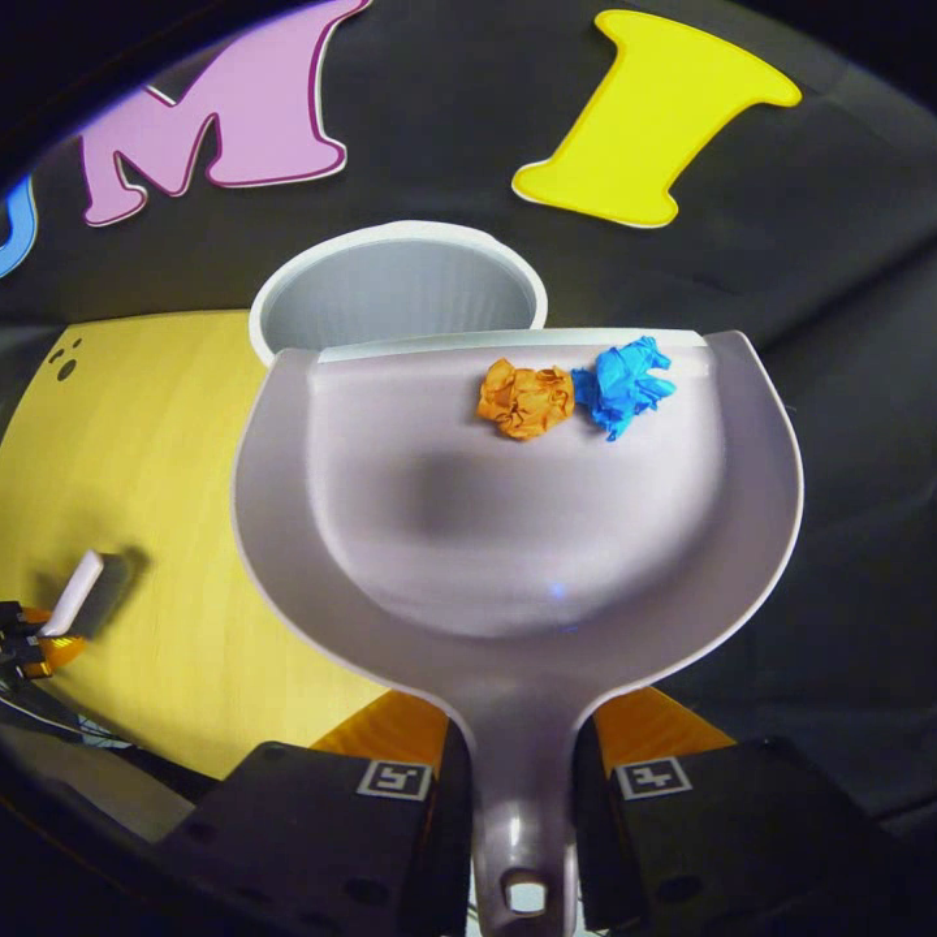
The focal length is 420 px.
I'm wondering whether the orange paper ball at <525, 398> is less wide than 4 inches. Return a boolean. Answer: true
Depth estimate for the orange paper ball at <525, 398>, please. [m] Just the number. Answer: 0.166
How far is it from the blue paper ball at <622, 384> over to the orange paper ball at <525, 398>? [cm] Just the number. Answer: 4.1
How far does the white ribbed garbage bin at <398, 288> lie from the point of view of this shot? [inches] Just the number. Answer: 14.0
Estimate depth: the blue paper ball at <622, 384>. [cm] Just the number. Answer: 16.6
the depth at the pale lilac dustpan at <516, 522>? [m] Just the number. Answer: 0.165
